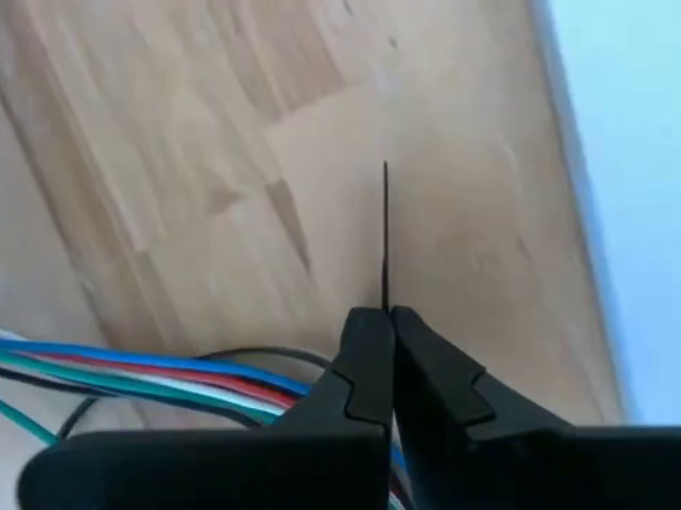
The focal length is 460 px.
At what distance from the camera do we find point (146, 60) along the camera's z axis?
8.2 cm

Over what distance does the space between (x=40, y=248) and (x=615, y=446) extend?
98mm

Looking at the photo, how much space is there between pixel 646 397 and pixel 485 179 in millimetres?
49

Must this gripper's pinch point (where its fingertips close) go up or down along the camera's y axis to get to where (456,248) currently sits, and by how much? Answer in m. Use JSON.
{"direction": "up", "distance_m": 0.020}

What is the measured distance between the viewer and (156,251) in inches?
3.43

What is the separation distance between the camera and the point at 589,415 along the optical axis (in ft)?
0.27

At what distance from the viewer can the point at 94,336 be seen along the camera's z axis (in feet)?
0.30

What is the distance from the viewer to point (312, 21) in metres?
0.08

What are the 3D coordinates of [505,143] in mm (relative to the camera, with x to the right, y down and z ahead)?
(28, -19, 77)

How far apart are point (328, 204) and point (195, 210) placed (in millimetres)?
25

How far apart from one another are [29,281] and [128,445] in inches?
2.89

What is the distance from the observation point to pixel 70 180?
8.8 cm

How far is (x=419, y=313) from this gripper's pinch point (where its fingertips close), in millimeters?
27

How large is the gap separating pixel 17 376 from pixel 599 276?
0.386ft

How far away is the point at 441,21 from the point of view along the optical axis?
0.07m

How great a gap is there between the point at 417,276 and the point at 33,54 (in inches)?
3.18

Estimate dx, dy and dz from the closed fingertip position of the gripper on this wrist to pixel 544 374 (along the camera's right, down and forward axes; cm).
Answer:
(2.3, 0.3, -2.7)

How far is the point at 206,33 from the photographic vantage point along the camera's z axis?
8.0cm

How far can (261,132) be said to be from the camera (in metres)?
0.08

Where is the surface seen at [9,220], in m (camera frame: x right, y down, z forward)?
(-0.064, -0.007, 0.090)

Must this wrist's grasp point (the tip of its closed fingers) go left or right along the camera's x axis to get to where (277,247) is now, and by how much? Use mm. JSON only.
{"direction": "left", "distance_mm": 25}

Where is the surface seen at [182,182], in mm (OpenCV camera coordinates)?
(-29, -13, 85)
